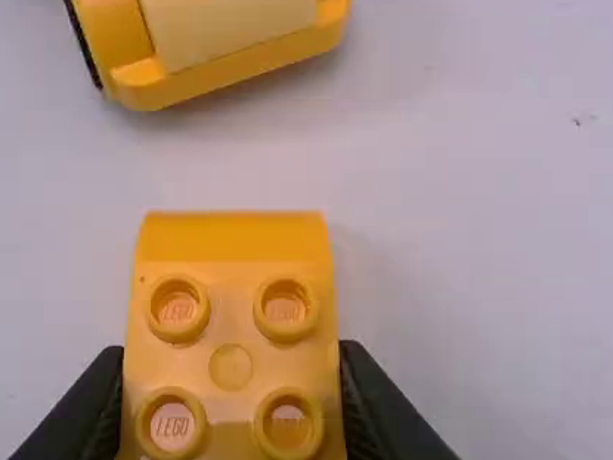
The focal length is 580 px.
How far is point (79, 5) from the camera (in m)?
0.107
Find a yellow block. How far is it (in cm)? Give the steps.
Pixel: (231, 398)
Opposite edges: (124, 363), (337, 363)
Size in pixels = 337 - 124 = 213 px
Physical size ≈ 3.0 cm
Depth = focal length · physical size / size in pixels = 580 · 3.0 / 213 = 8.2 cm
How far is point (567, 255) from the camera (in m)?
0.112
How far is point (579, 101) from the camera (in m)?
0.129
